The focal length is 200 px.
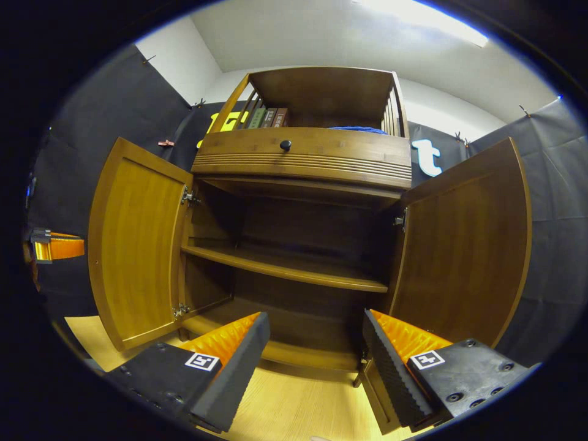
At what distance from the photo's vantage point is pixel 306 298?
71.8 cm

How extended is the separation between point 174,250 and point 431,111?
177.7cm

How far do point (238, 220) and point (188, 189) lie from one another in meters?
0.30

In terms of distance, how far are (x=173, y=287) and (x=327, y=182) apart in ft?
1.70

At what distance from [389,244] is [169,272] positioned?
1.919 feet

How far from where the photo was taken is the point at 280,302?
28.91 inches

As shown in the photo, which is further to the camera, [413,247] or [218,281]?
[218,281]

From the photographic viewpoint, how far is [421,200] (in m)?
0.29

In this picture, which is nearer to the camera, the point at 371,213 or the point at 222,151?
the point at 222,151

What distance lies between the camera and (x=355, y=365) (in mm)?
382

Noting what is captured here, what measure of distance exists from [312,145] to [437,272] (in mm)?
378

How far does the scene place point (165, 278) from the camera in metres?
0.42

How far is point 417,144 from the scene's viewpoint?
0.91 metres

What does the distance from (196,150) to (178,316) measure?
98.0cm

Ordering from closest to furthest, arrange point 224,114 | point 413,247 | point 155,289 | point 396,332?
1. point 396,332
2. point 413,247
3. point 155,289
4. point 224,114

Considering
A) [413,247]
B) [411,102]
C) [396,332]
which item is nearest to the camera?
[396,332]

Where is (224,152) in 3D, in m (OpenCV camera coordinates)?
(-0.186, -0.202, 0.466)

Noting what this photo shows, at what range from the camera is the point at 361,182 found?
37.0cm

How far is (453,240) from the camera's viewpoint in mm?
186

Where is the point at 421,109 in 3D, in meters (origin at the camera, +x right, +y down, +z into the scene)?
(0.909, -0.953, 1.006)

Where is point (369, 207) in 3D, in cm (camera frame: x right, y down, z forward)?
(23.1, -4.7, 56.8)

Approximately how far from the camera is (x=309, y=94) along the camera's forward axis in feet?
2.28

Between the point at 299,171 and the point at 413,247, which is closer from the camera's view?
the point at 413,247
